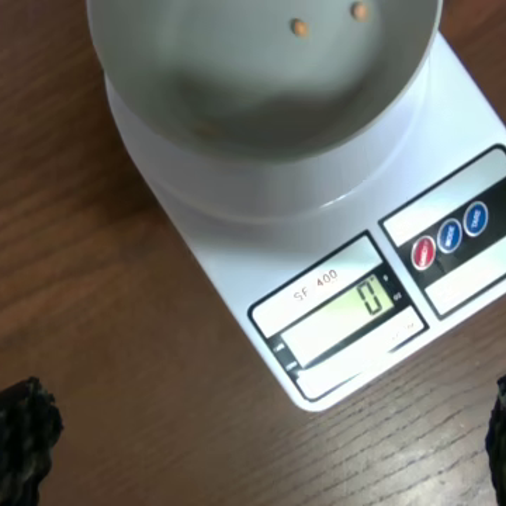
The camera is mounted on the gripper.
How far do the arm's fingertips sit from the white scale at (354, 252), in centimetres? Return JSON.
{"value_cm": 12.5}
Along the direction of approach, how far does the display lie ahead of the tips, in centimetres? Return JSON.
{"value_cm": 10.9}
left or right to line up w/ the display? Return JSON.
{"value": "right"}
